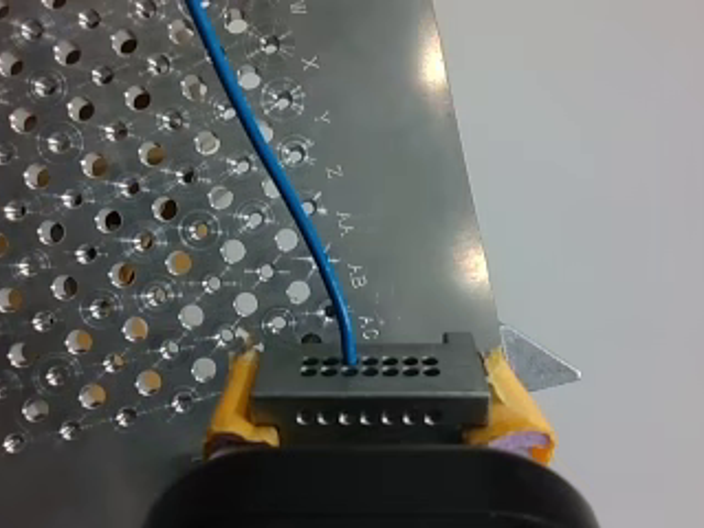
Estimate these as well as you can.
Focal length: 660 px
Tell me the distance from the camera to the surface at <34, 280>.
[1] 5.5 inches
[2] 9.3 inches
2
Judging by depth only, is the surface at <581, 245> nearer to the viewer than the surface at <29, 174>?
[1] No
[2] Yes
1
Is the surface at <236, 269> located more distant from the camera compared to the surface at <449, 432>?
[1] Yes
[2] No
1
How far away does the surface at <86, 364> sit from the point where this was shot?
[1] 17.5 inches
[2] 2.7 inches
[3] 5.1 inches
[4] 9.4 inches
4
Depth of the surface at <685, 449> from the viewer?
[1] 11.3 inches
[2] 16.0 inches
1
